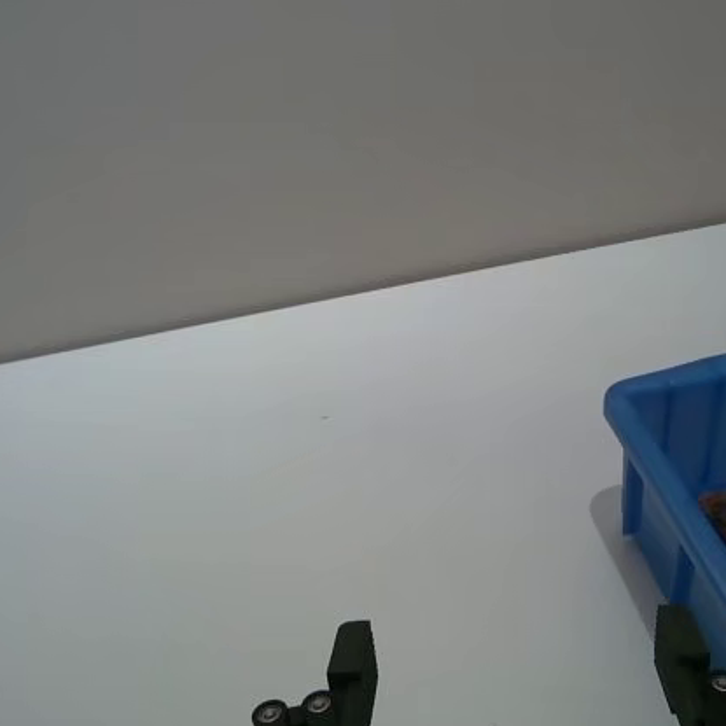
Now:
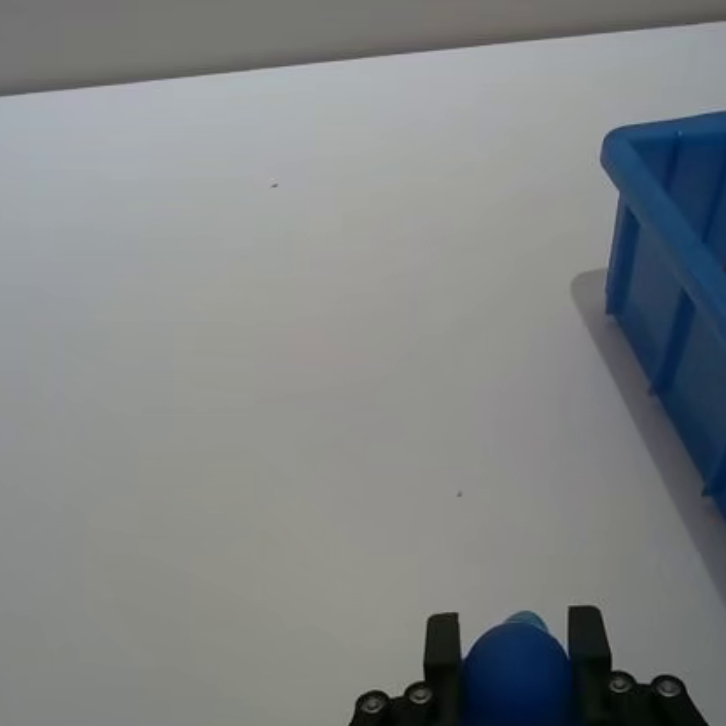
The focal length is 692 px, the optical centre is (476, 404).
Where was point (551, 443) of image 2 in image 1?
[576, 669]
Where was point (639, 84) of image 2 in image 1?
[645, 291]
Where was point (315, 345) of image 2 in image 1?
[359, 575]
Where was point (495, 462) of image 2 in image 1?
[525, 691]
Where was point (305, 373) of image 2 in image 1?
[350, 604]
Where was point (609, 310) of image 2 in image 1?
[626, 530]
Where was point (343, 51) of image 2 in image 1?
[381, 275]
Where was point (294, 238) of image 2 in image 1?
[340, 466]
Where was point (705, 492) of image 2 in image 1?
hidden
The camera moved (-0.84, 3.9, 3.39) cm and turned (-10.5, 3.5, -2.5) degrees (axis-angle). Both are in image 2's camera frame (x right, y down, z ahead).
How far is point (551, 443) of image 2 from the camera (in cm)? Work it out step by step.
In image 1: (576, 669)
Lens distortion: small
With the camera's turn undone = (576, 669) rotated by (10.5, -3.5, 2.5) degrees = (521, 533)
Shift in y = 533 - 443 = 90 px
Pixels from centre = 533 - 404 = 129 px
Depth = (focal length * move down - pixels from centre * move ahead) / shift = (692 * 3.9 - 129 * 3.39) / 90 = (2698.8 - 437.31) / 90 = 2261.49 / 90 = 25.1 cm
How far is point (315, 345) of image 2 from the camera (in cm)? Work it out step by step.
In image 1: (359, 575)
Lens distortion: small
With the camera's turn undone = (359, 575) rotated by (10.5, -3.5, 2.5) degrees = (314, 440)
Shift in y = 440 - 345 = 95 px
Pixels from centre = 440 - 404 = 36 px
Depth = (focal length * move down - pixels from centre * move ahead) / shift = (692 * 3.9 - 36 * 3.39) / 95 = (2698.8 - 122.04) / 95 = 2576.76 / 95 = 27.1 cm
